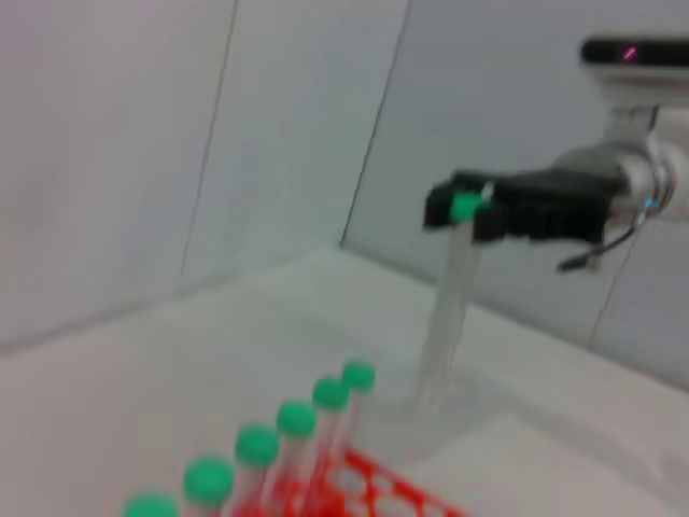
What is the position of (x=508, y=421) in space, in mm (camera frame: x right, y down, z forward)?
(173, 162, 666)

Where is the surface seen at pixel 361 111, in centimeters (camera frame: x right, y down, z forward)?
(3.3, -20.7, 90.4)

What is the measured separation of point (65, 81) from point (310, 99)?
0.351 m

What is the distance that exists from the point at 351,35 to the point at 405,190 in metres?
0.253

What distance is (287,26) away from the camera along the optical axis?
0.675 m

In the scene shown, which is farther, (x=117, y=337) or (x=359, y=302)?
(x=359, y=302)

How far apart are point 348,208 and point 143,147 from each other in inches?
18.53

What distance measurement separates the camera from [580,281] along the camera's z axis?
895 millimetres

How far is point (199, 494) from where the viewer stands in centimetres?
30.7

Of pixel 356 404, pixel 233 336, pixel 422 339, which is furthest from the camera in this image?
pixel 422 339

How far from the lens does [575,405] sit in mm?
748

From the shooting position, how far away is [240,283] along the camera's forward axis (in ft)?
2.599

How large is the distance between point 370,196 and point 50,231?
560mm

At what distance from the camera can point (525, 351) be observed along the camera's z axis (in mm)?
862

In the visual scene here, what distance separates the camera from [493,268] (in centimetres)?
94.0

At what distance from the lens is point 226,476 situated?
0.319m

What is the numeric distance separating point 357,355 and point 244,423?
202 mm

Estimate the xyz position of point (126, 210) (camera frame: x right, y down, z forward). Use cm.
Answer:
(-18.2, -4.4, 57.1)

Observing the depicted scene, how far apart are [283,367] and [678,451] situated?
0.436 meters

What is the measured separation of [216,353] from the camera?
0.628m

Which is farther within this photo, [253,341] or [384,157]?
[384,157]

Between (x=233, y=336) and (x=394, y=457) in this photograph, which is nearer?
(x=394, y=457)

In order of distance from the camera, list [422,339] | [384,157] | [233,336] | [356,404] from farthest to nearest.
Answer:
[384,157] > [422,339] > [233,336] > [356,404]
